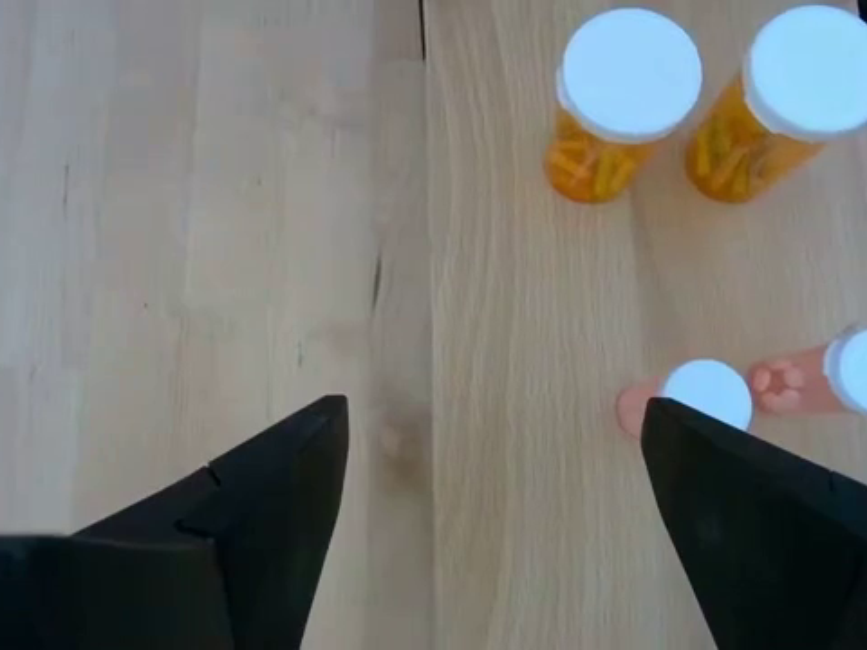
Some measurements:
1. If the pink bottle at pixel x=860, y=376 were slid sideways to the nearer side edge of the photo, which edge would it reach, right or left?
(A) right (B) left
(A) right
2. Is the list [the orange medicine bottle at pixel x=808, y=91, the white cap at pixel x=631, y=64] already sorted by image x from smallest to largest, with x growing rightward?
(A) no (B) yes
(A) no
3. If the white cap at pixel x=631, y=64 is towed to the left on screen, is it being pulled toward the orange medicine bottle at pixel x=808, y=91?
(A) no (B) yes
(A) no
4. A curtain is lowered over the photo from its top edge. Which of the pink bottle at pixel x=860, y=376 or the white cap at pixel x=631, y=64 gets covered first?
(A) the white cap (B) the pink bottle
(A) the white cap
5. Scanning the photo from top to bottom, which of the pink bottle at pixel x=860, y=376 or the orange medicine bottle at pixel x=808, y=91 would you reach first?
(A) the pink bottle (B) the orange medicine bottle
(B) the orange medicine bottle
